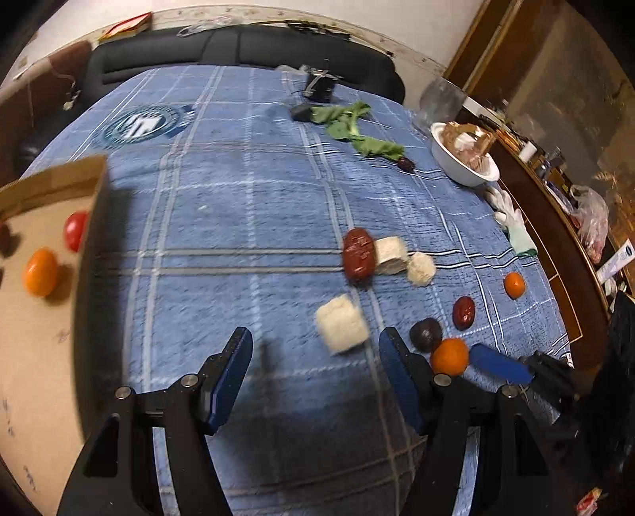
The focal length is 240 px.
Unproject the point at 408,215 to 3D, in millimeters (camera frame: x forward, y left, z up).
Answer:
(245, -98, 55)

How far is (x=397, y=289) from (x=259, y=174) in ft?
0.53

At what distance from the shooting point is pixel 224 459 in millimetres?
93

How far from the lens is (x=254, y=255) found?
0.556 ft

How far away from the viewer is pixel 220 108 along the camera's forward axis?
0.28m

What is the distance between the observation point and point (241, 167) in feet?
0.71

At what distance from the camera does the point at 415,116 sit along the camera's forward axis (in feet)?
1.43

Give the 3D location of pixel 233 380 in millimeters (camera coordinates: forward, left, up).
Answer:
(86, 33, -45)

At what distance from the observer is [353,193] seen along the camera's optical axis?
0.24 metres

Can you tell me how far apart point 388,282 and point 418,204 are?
0.436 feet

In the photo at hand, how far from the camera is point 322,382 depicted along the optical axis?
135mm

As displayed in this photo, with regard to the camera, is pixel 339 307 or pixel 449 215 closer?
pixel 339 307

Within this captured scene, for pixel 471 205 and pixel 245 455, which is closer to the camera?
pixel 245 455

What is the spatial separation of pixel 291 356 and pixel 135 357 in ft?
0.32

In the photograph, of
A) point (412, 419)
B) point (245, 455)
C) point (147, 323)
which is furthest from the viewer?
point (147, 323)

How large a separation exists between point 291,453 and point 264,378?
0.155 feet

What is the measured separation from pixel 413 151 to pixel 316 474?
436 mm

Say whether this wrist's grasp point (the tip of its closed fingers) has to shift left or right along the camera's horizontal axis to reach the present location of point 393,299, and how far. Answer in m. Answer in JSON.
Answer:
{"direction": "right", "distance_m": 0.061}

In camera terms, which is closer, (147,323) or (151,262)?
(147,323)

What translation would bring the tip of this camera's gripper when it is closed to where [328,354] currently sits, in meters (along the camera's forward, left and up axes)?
(0.016, -0.008, -0.020)

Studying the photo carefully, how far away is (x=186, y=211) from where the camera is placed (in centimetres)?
17.2

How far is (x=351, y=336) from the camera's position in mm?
140

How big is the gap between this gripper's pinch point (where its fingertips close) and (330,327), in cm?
1.4

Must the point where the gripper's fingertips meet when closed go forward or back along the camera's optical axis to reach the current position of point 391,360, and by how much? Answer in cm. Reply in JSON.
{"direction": "back", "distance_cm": 3.3}

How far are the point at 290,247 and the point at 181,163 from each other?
0.14 meters

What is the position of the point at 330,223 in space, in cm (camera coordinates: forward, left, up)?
(20.6, -1.2, 3.7)

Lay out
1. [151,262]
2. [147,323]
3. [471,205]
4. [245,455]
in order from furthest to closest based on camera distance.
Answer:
[471,205] → [151,262] → [147,323] → [245,455]
